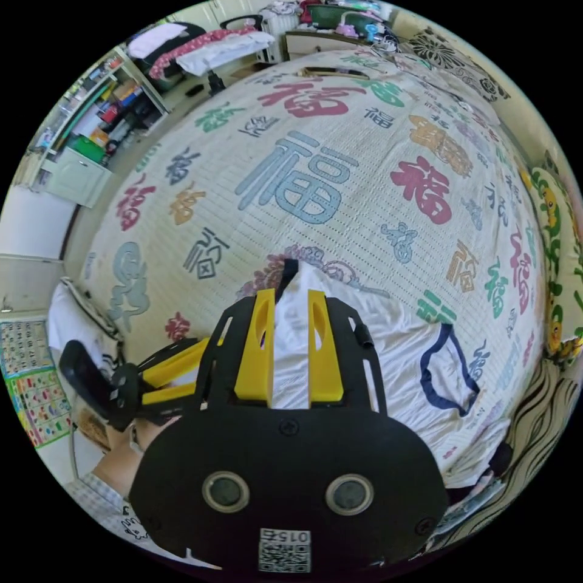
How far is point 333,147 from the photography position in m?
0.206

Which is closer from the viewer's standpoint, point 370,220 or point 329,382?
point 329,382

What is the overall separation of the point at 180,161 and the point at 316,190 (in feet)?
0.899

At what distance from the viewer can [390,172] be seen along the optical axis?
0.199m

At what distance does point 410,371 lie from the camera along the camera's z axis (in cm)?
19.7

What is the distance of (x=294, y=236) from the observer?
210 mm

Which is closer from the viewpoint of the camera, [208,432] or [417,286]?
[208,432]

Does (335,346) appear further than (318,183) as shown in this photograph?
No

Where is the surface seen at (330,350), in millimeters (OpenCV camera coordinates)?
(19, 26, 74)

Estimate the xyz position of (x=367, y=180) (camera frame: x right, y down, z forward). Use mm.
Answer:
(113, -167, 202)

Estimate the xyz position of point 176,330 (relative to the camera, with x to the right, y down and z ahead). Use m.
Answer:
(-0.171, 0.053, 0.222)

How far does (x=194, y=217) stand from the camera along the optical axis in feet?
0.725

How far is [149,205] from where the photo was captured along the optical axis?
232 millimetres

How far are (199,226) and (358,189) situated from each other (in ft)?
0.772

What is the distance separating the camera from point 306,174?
0.209 metres

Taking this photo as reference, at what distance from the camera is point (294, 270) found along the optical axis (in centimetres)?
20.9

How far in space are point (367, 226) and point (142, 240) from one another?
0.369 meters

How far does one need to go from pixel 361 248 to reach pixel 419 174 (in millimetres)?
193

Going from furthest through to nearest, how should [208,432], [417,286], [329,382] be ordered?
[417,286] > [329,382] > [208,432]

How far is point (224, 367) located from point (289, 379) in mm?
167

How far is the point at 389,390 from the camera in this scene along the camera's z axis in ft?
0.656

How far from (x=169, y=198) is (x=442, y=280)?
1.519ft

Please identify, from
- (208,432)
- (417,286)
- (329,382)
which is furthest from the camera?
(417,286)
